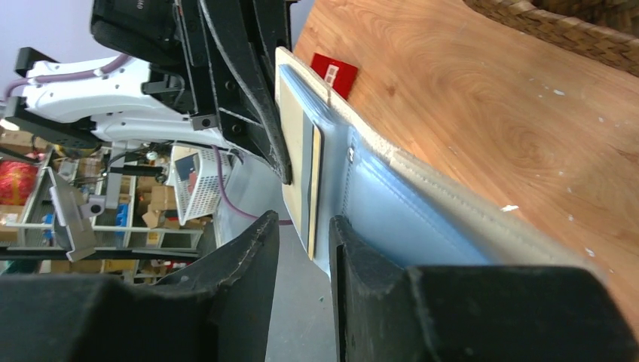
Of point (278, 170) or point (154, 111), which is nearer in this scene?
point (278, 170)

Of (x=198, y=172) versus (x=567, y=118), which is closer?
(x=567, y=118)

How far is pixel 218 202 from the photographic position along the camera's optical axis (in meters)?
1.011

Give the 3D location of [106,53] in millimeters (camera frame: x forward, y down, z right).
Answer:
(648, -255, -424)

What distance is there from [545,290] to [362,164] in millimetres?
82

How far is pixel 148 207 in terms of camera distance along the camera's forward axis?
3838 mm

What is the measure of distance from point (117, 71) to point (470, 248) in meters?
0.397

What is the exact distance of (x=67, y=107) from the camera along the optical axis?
0.379 meters

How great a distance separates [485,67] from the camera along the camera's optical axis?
1.036 feet

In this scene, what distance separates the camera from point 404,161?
0.319 ft

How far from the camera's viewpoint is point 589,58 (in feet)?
0.801

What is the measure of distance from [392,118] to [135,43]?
0.294 meters

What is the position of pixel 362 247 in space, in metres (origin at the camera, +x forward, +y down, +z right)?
(0.101, 0.021, 0.015)

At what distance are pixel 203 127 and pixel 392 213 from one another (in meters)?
0.169

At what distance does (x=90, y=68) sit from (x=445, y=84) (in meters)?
0.398

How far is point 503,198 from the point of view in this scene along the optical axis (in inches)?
11.23

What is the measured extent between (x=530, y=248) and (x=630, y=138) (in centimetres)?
22.4

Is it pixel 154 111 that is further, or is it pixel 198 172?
pixel 198 172

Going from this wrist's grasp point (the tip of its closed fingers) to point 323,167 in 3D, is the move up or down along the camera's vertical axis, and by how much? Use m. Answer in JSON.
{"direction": "up", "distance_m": 0.023}

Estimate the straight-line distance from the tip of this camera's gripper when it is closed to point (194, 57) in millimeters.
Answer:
125

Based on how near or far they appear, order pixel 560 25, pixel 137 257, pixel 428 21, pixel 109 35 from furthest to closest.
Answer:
pixel 137 257 > pixel 428 21 > pixel 109 35 > pixel 560 25

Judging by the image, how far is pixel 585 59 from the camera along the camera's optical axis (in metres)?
0.247

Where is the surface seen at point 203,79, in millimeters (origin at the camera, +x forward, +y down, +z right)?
(214, -66, -75)

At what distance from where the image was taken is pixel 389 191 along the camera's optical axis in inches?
3.99

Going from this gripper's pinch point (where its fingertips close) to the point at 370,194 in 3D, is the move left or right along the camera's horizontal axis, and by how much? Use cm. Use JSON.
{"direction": "right", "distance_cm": 2.5}

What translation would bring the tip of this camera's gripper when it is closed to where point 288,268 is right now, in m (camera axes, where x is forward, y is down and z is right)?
(0.446, 0.147, -0.044)

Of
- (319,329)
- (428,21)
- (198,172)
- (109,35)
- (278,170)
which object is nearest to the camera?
(278,170)
